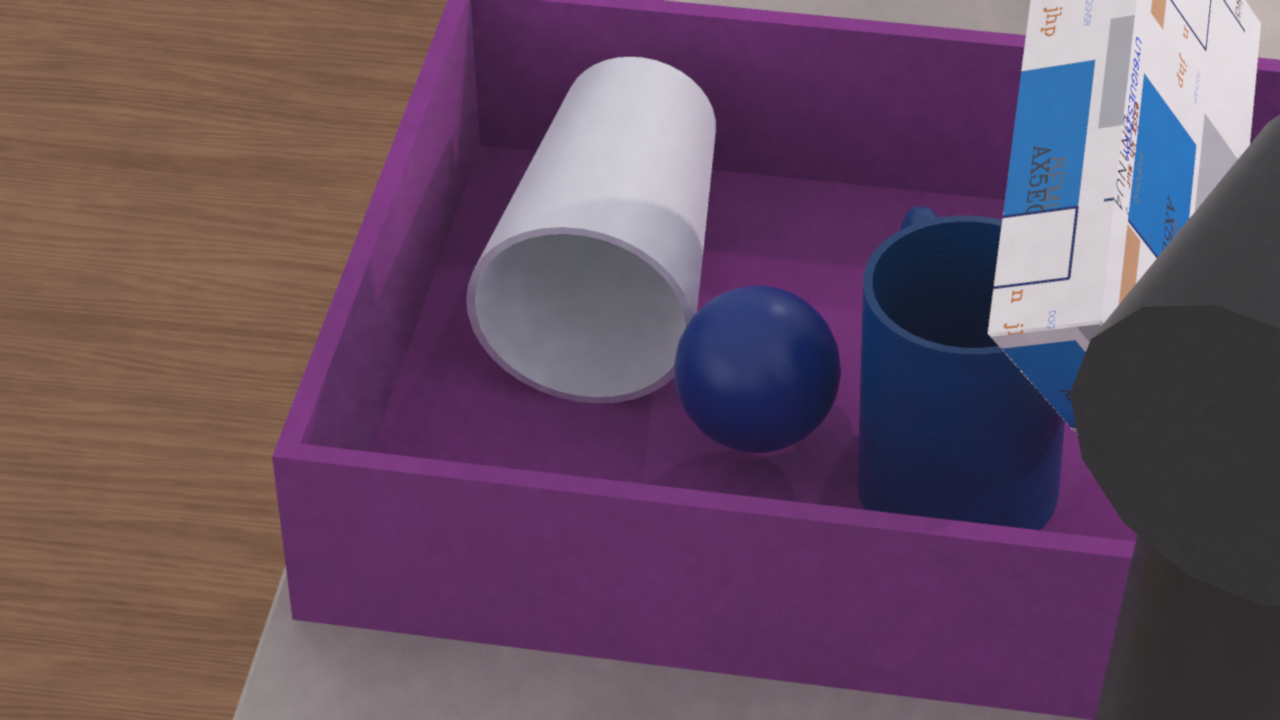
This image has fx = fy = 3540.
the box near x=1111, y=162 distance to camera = 1.09 meters
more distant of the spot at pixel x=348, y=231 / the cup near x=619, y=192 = the spot at pixel x=348, y=231
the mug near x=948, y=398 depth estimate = 1.14 meters
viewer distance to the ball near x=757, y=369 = 1.17 meters
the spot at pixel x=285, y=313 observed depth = 2.71 meters
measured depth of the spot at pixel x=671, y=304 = 1.26 meters
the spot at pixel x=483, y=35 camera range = 1.32 meters
